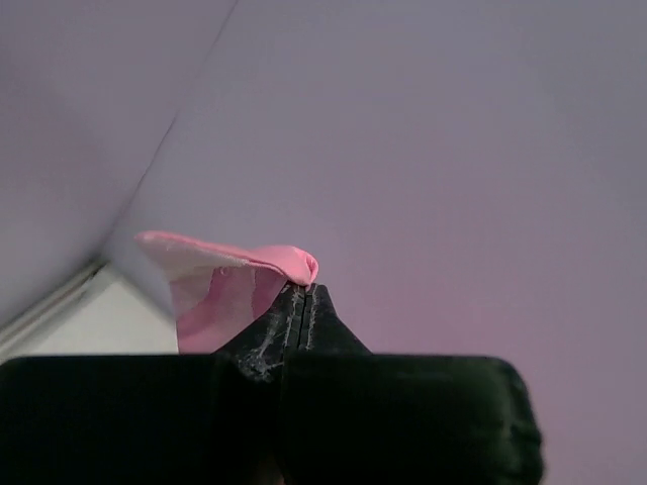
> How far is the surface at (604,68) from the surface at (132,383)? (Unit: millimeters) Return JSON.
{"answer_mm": 344}
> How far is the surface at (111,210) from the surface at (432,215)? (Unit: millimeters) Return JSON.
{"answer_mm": 396}
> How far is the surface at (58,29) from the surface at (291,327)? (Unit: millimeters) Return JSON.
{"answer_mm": 219}
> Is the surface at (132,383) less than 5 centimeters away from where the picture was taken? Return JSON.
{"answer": true}
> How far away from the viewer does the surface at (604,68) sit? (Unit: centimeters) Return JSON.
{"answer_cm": 27.1}
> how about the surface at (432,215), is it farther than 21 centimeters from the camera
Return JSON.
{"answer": true}
